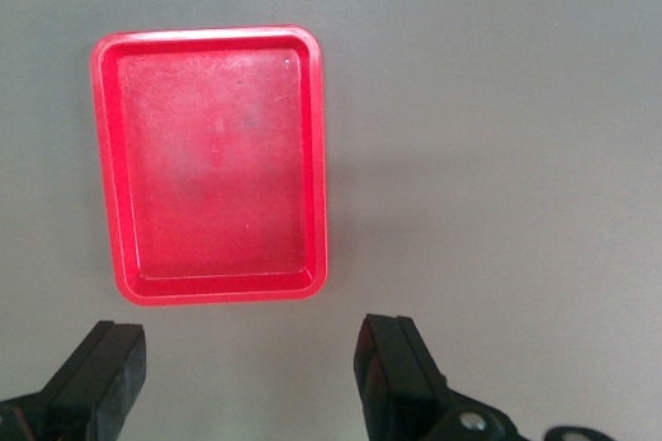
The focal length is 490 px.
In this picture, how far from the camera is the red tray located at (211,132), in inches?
In this image, the depth of the red tray located at (211,132) is roughly 24 in.

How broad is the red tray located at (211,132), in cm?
For the red tray located at (211,132), the width is 26 cm.

